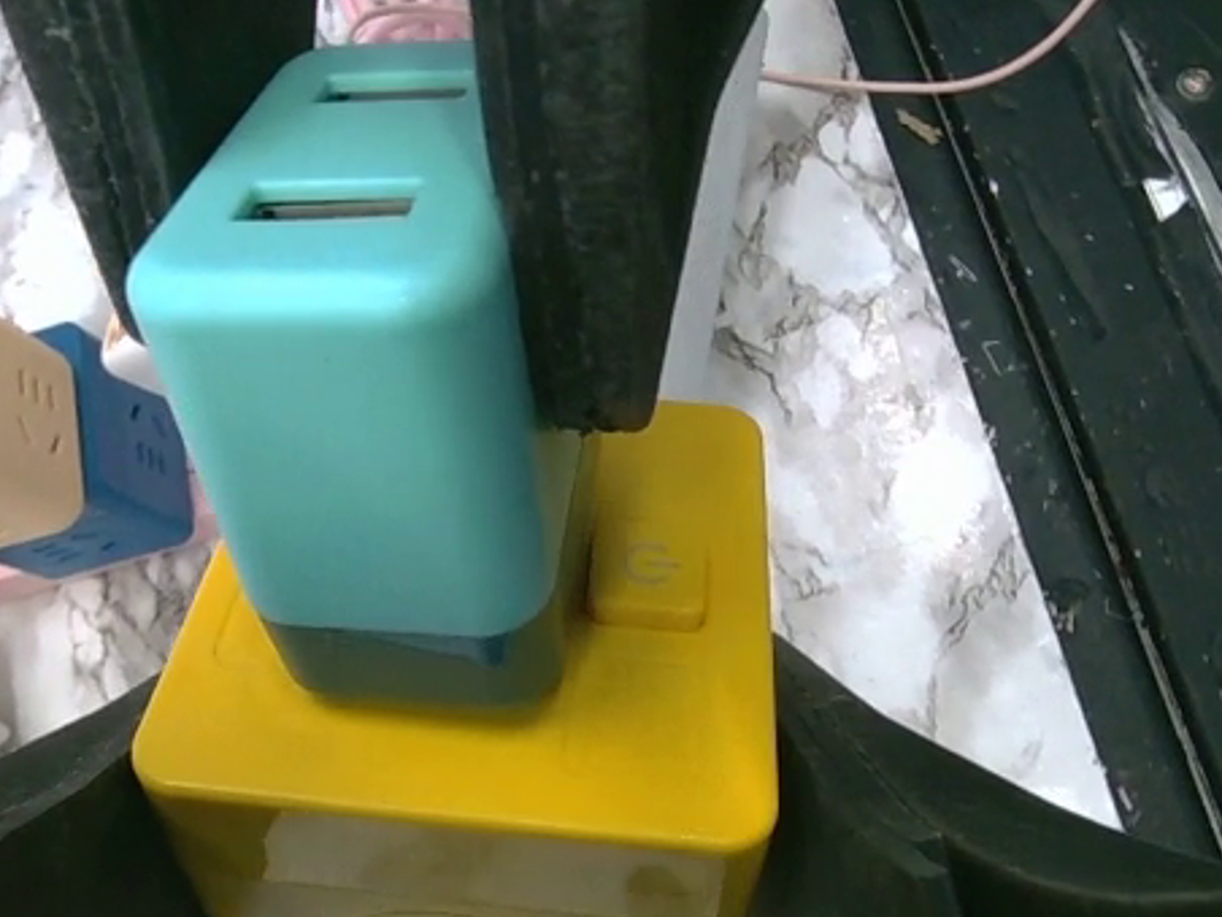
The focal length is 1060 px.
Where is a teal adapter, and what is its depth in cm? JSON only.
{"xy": [320, 290], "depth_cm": 6.5}
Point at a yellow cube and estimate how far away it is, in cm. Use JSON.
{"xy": [531, 877], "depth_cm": 9.4}
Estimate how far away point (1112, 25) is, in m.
0.38
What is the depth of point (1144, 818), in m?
0.31
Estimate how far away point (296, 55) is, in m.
0.09
